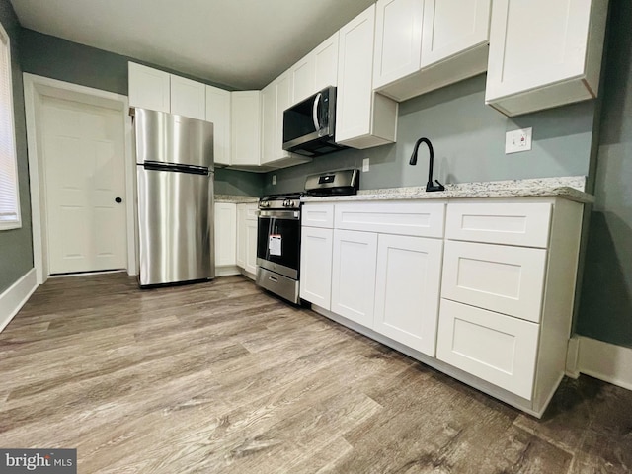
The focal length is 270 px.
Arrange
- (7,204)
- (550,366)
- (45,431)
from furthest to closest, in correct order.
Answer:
(7,204) > (550,366) > (45,431)

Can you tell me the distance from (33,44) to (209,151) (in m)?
1.91

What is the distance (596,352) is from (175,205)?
3.33 m

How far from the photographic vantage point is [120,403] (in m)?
1.11

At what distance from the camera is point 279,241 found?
2467 millimetres

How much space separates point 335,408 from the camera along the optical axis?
43.8 inches

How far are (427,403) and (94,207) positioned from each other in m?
4.03

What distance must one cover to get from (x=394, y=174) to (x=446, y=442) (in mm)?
1713

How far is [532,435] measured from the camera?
0.99 metres

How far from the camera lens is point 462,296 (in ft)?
4.01

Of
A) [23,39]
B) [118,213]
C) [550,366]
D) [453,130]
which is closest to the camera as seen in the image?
[550,366]

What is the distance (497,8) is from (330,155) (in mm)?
1633

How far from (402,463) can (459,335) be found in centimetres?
60

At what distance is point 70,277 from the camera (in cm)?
312

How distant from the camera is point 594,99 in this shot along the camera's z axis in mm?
1301

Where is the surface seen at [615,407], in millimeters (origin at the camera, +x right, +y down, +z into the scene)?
(1276, 725, 1168)

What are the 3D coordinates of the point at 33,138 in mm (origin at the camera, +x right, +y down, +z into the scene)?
(-2817, -978, 2732)

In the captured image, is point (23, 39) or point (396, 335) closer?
point (396, 335)

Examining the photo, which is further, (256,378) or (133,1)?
(133,1)

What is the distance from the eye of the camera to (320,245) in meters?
2.06

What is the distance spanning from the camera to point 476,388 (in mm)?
1265

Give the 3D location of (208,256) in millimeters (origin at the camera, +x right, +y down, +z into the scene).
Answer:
(-1189, 214, 3045)

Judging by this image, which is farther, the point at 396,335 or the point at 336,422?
the point at 396,335
